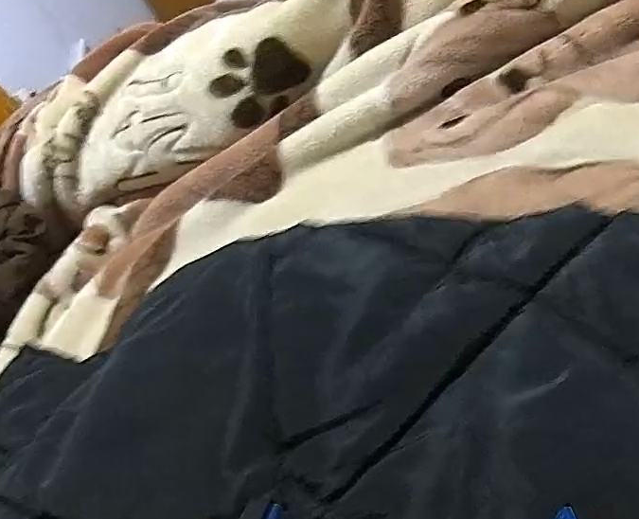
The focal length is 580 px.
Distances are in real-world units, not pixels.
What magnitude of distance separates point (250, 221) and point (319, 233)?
391 mm

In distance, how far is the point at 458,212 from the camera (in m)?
0.42

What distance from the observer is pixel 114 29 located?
221.7 centimetres

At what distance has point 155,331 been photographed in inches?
8.85

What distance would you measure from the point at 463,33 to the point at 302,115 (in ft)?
0.69

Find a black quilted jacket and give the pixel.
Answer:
(421, 413)

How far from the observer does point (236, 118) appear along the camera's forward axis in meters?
0.72

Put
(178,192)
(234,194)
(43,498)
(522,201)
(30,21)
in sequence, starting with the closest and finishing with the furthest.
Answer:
1. (43,498)
2. (522,201)
3. (234,194)
4. (178,192)
5. (30,21)

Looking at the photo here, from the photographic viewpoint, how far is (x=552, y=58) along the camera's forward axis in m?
0.53

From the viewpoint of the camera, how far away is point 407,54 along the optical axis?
60.2cm

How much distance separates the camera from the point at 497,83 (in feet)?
1.80

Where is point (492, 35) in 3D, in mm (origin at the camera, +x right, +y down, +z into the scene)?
(166, -236, 551)

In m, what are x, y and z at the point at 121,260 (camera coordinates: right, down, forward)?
(-0.248, -0.005, 0.703)

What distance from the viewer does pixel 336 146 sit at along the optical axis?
2.038ft

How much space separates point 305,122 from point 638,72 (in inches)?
14.42

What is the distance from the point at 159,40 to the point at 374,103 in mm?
437

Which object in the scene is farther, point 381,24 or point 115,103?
point 115,103

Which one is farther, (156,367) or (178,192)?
(178,192)
